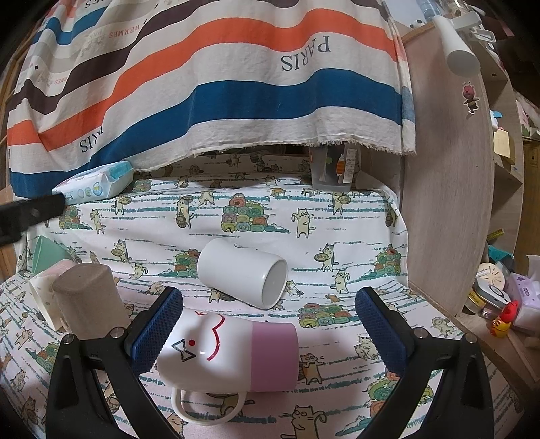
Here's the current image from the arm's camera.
How much jaw opening does the white cup at (222, 259) require?
7.5 centimeters
In the real world, how long is the white cup at (222, 259)?
13.3 centimeters
Any idea how far the white cup at (222, 259) is from the cat-print cloth at (340, 244)?
21.4 centimeters
Estimate the distance between the camera and the striped cloth at (152, 84).
28.1 centimeters
